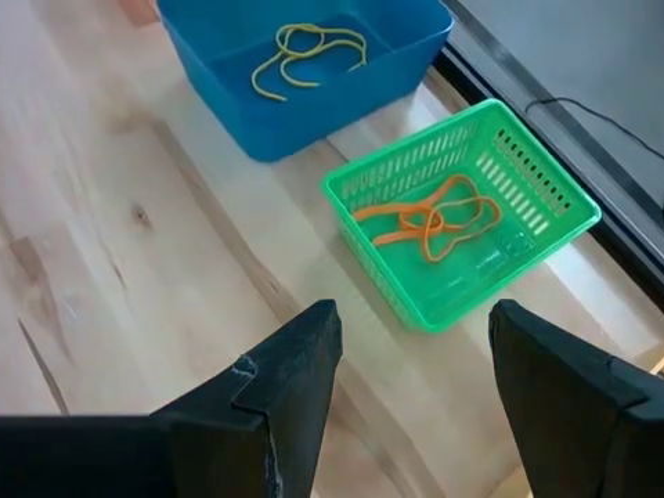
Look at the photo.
After spinning the image a full circle, would the blue basket at [223, 29] lie left or right of centre? Answer: left
If you stood in front of the camera looking at it, would the blue basket at [223, 29] be on your left? Answer: no
If this photo were rotated 180 degrees, which side would the green basket at [482, 145] be on, left or right? Answer: left
